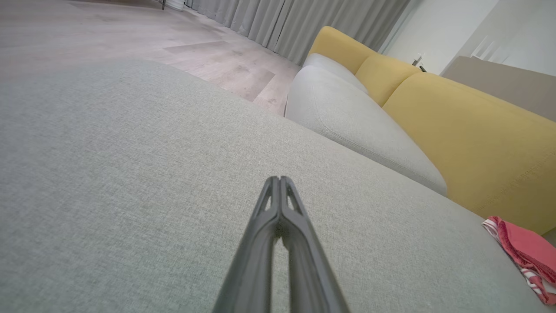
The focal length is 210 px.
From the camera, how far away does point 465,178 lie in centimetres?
72.7

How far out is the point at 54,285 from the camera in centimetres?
10.6

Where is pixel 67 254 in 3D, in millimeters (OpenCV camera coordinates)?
(-124, 53, 118)

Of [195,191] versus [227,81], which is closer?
[195,191]

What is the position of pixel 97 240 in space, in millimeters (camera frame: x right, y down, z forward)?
(-115, 48, 131)

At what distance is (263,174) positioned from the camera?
9.43 inches

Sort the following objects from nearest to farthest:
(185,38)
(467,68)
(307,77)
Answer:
(307,77) → (467,68) → (185,38)

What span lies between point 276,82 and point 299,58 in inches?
66.20

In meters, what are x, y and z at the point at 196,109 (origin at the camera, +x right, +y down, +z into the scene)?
(-0.114, -0.078, 0.295)

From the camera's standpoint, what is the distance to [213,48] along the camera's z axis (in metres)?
1.967

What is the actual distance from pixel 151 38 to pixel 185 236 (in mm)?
1839

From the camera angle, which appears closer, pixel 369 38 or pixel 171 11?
pixel 171 11

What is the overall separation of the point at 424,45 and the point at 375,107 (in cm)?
157.1

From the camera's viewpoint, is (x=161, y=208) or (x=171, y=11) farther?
(x=171, y=11)

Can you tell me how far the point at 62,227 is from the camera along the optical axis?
127mm

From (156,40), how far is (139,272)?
187.9 cm

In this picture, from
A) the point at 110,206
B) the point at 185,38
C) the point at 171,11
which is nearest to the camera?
the point at 110,206

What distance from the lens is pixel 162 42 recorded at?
1.529m

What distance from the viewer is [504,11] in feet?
4.335

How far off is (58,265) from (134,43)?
1.652 meters

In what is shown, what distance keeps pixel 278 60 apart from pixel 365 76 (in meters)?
1.298

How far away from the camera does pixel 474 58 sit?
1.331 metres

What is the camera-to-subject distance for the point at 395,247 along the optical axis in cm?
24.0
